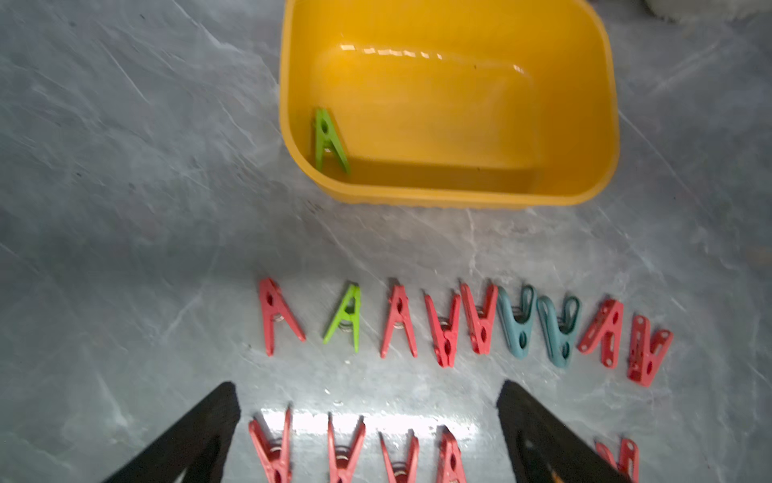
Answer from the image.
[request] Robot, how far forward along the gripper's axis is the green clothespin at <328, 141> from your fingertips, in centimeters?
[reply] That'd be 18.1 cm.
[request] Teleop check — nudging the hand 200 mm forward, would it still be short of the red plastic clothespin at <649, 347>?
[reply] no
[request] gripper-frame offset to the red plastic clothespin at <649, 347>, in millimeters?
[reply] Shift 261 mm to the right, 109 mm down and 122 mm forward.
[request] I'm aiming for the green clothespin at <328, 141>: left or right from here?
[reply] My answer: left.
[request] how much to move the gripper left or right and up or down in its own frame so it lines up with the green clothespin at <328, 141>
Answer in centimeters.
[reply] In the gripper's own frame, pointing the fingers straight at the green clothespin at <328, 141> calls for a shift of 3.9 cm to the left and 5.5 cm up.
